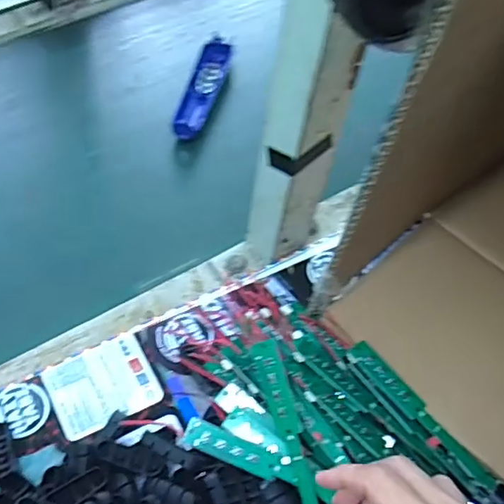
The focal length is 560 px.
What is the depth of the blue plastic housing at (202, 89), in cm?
63.6
